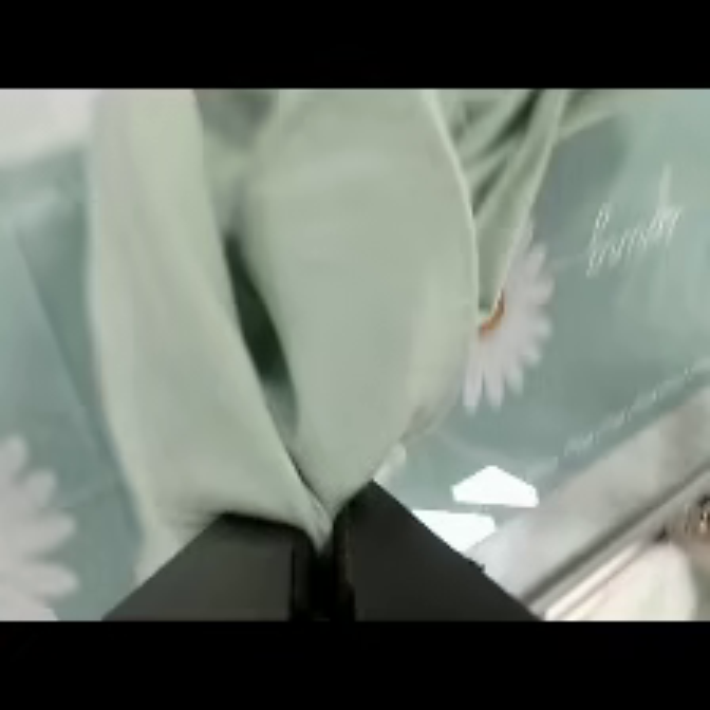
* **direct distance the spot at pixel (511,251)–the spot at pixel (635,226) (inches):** 4.7
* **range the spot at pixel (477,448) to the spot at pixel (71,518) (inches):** 9.4
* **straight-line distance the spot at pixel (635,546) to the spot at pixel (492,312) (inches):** 8.3
